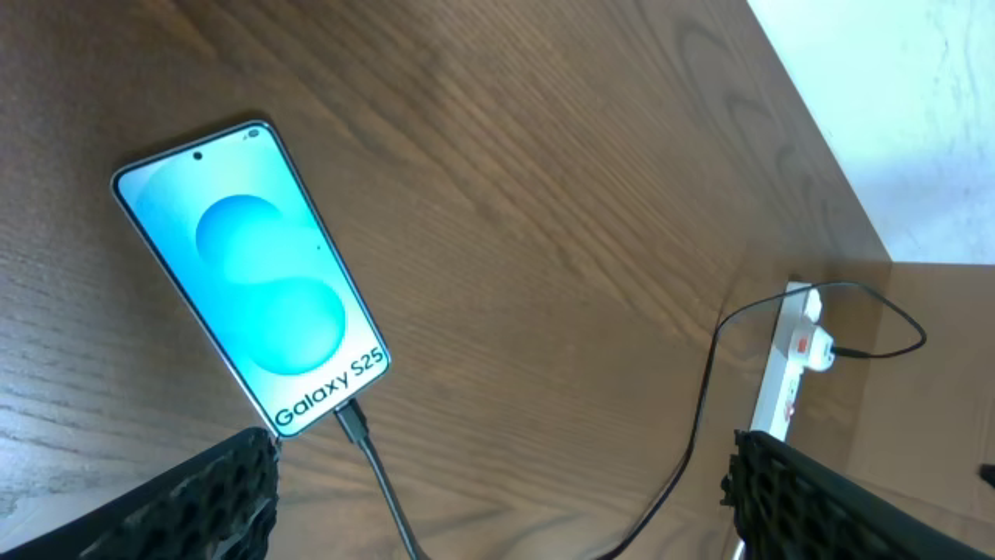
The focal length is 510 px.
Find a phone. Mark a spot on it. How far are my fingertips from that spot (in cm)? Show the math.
Where the fingertips would meet: pixel (496, 460), depth ≈ 9.5 cm
Phone: pixel (212, 196), depth ≈ 22.3 cm
Forward = object depth - fingertip depth = 22.3 - 9.5 = 12.8 cm
Right of the fingertips ≈ -12.7 cm
Down from the fingertips ≈ -7.1 cm
Distance = √(forward² + right² + down²) = √(12.8² + (-12.7)² + (-7.1)²) = 19.4 cm
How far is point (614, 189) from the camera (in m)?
0.411
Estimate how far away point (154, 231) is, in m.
0.211
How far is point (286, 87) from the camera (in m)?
0.246
